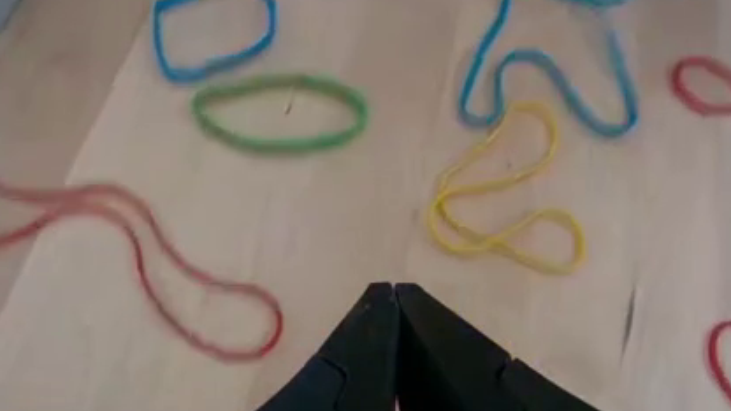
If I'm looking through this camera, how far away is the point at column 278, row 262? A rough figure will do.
The point at column 278, row 262 appears at a camera distance of 9 inches.
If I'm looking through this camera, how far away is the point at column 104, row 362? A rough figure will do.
The point at column 104, row 362 appears at a camera distance of 8 inches.
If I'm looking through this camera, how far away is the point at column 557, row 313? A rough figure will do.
The point at column 557, row 313 appears at a camera distance of 9 inches.
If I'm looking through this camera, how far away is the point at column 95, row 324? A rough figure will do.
The point at column 95, row 324 appears at a camera distance of 8 inches.
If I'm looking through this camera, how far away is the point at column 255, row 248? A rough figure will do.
The point at column 255, row 248 appears at a camera distance of 9 inches.
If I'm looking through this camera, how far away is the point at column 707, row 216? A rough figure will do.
The point at column 707, row 216 appears at a camera distance of 11 inches.
